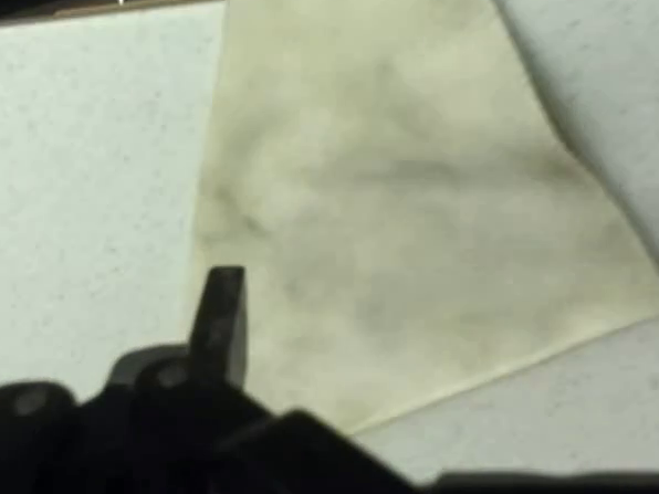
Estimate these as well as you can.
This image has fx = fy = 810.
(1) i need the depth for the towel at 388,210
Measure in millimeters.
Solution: About 349 millimeters from the camera.
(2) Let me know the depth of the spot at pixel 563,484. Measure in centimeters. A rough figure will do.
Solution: Roughly 10 centimeters.
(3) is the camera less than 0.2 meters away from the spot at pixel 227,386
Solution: yes
